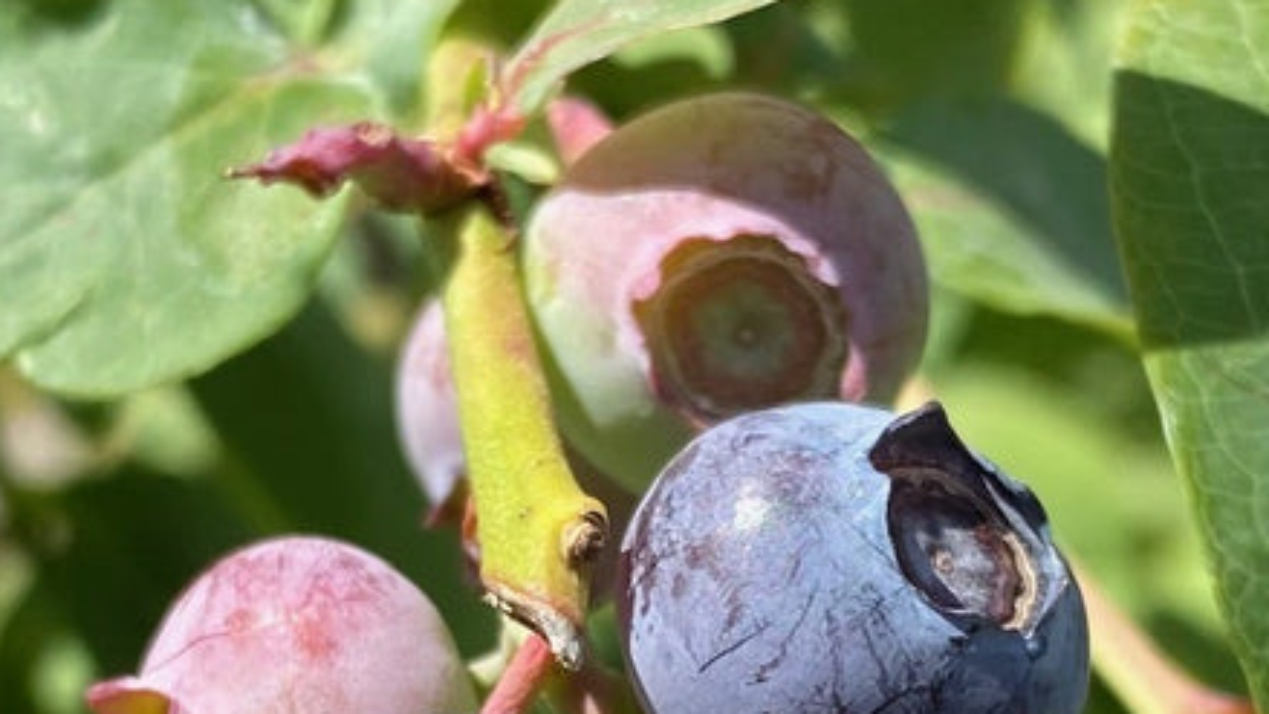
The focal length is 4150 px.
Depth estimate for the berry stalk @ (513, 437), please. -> ~131 mm
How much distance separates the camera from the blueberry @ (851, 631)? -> ~123 mm
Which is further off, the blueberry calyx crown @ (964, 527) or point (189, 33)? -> point (189, 33)
